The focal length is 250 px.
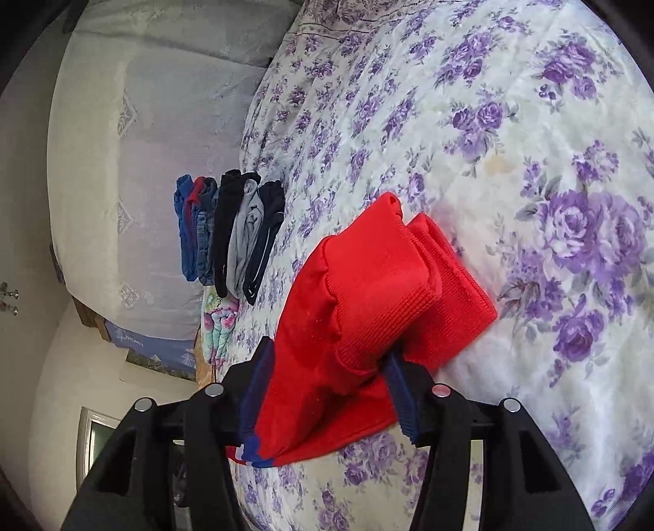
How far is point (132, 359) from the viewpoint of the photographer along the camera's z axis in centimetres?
157.4

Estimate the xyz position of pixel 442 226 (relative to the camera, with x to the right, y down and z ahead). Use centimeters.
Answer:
(6.2, -2.9, 12.5)

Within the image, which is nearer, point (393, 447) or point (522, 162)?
point (522, 162)

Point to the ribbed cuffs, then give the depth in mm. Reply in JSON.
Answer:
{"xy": [392, 311], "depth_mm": 95}

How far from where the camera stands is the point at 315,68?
0.442 meters

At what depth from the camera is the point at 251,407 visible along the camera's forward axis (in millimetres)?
81

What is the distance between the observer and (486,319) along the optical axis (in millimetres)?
88

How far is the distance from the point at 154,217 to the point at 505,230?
1.113 meters

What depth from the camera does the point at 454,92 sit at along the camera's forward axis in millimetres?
121

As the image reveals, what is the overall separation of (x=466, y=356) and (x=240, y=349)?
0.572 m

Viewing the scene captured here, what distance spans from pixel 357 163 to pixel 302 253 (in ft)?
0.456

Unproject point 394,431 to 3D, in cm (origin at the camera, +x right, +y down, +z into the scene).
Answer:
(3.9, 9.0, 12.5)

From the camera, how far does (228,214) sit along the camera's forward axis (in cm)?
49.0

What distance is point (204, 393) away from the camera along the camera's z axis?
0.074 metres

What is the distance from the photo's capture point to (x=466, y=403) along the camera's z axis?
0.219 feet

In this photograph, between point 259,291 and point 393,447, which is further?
point 259,291

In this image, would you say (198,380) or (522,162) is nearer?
(522,162)

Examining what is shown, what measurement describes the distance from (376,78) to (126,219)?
42.62 inches
